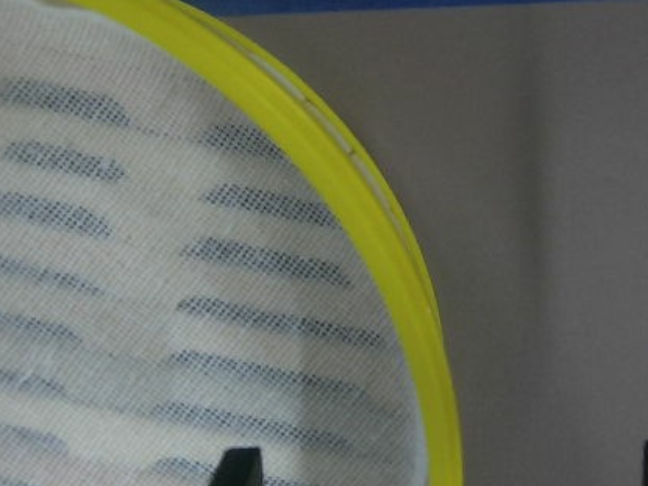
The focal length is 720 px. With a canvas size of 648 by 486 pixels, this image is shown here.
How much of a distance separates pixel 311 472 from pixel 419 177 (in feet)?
0.265

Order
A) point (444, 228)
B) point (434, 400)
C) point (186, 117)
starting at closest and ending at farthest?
point (434, 400)
point (186, 117)
point (444, 228)

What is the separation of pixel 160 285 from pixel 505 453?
10.6cm

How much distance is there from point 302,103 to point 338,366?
69 mm

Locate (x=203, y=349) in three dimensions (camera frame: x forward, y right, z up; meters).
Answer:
(0.184, -0.029, -0.026)

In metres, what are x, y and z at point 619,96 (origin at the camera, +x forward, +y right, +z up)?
(0.185, 0.079, 0.039)

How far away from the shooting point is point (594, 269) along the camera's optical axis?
0.193m

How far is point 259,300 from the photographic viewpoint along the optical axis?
7.11 inches

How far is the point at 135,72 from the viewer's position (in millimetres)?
172

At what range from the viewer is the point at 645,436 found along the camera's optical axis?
0.657 feet

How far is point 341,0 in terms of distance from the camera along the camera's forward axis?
18.7 centimetres

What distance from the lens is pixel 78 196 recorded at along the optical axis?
180 mm

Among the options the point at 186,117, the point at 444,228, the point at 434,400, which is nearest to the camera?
the point at 434,400

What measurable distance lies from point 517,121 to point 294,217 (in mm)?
66

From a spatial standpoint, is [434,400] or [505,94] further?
[505,94]

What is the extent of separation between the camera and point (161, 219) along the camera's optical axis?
0.587 ft

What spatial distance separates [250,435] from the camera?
0.612 ft

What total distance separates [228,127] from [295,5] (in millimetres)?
42

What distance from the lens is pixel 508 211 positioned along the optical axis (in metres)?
0.193

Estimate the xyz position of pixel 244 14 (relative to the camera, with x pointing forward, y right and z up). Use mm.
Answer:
(191, -21, 60)

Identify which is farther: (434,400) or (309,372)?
(309,372)

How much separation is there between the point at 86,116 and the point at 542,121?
0.378 ft
